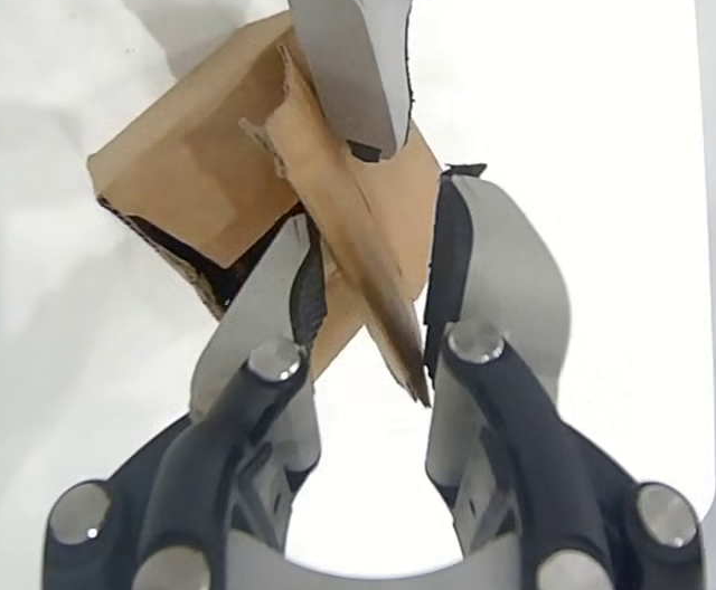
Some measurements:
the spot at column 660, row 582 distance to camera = 0.068 m
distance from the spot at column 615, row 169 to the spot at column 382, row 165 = 0.237 m
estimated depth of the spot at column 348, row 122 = 0.134 m
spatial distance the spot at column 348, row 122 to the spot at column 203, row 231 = 0.051 m
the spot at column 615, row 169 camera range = 0.329 m
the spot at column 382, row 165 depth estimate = 0.156 m
